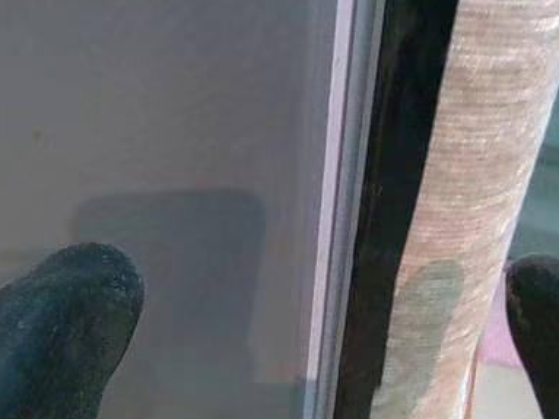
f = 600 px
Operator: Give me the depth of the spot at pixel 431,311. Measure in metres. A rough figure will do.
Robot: 0.14 metres
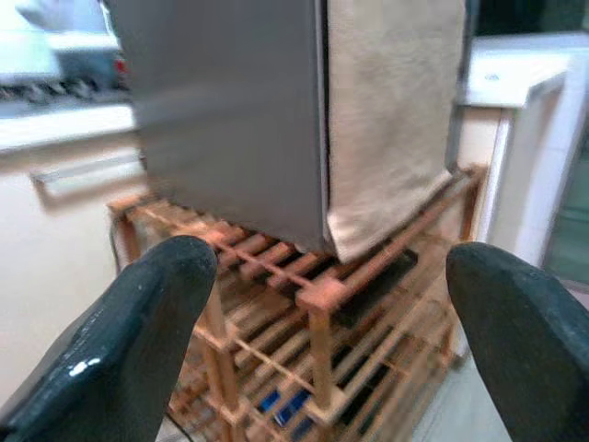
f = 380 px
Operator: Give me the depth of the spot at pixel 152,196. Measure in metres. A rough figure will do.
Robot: 0.72 metres
